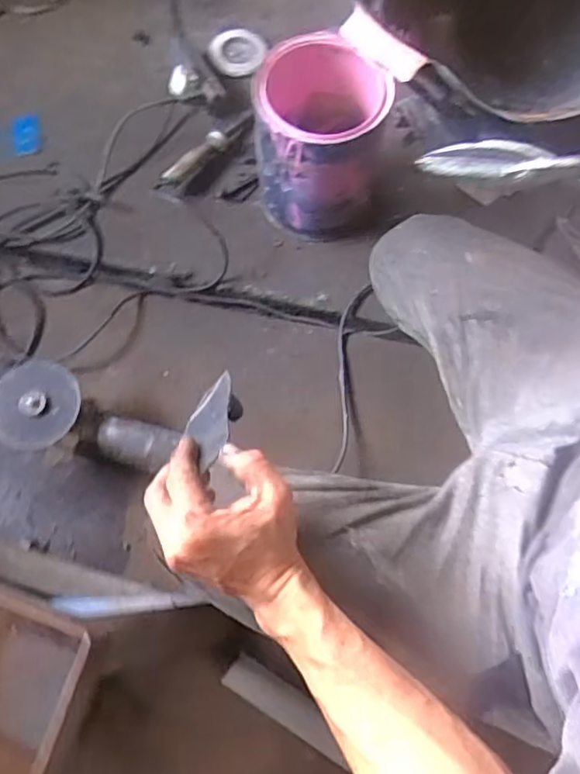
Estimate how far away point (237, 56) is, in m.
0.963
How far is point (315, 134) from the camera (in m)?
0.718
